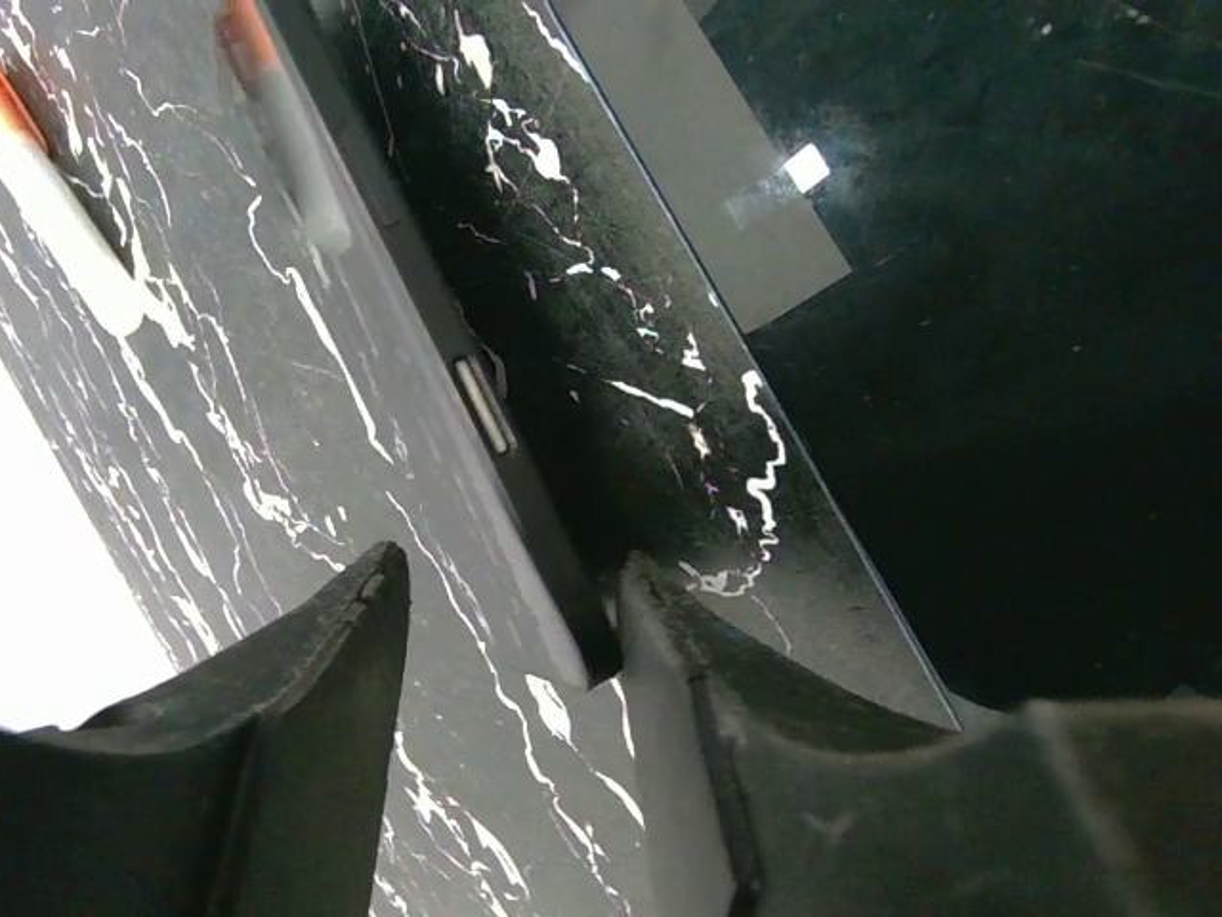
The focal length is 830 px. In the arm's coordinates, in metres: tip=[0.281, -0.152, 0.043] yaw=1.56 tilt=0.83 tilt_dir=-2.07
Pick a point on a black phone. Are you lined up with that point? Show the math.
Black phone: at (537, 512)
Spot straight below the gripper: (598, 509)
Gap right in the picture ~ 0.007 m, after correcting for the viewing angle (in raw pixels, the point is left of the landing spot)
Gap up in the picture ~ 0.013 m
Picture right, in the arm's axes = (cos(yaw), sin(yaw)) = (cos(1.56), sin(1.56)) = (0.011, 1.000)
Picture up, in the arm's axes = (-sin(yaw), cos(yaw)) = (-1.000, 0.011)
Move = gap right * picture right + gap up * picture up = 0.007 * (0.011, 1.000) + 0.013 * (-1.000, 0.011) = (-0.013, 0.007) m
Target = tip + move = (0.281, -0.152) + (-0.013, 0.007) = (0.268, -0.145) m
Distance to move = sqrt((-0.013)**2 + 0.007**2) = 0.015 m
Lined up (within 0.02 m)? 0.015 < 0.02, so yes
